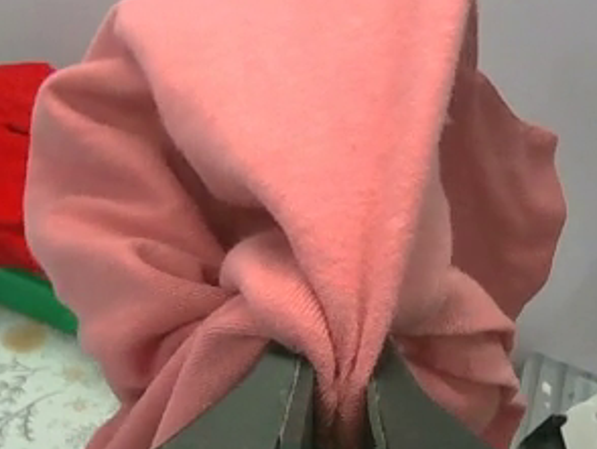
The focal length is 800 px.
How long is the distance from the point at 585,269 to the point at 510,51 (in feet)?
0.842

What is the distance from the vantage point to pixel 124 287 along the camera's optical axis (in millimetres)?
129

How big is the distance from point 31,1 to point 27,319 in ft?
1.266

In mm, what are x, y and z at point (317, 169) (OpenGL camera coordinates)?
(3, 7, -109)

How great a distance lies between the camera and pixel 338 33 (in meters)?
0.118

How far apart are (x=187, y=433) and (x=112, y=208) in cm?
5.0

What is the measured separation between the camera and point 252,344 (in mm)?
118

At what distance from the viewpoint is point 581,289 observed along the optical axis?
2.864ft

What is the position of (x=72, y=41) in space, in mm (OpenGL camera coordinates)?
(-265, 215, -955)

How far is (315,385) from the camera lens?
0.378ft

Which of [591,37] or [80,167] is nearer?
[80,167]

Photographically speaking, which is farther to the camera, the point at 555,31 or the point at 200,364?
the point at 555,31

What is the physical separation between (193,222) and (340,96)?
3.2 centimetres

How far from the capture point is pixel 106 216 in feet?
0.426

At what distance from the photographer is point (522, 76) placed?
0.789 meters

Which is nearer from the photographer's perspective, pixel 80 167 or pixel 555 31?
pixel 80 167

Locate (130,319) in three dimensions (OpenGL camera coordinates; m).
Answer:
(-0.027, -0.015, -0.130)

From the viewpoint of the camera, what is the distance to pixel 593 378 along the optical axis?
0.911 metres

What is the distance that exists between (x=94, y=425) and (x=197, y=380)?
0.635 meters

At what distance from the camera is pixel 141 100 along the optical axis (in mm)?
130

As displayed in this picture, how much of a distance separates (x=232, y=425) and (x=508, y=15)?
742 millimetres
